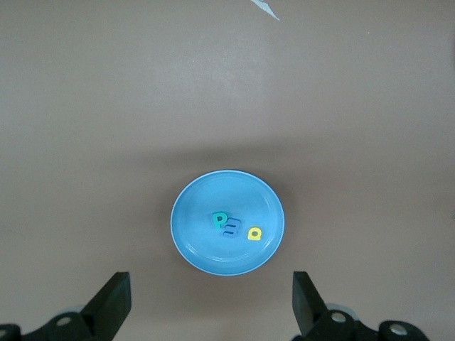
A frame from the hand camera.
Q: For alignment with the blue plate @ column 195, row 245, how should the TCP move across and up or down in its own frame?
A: 0.052 m to the left; 0.098 m down
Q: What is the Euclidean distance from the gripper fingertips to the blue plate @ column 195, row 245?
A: 0.347 m
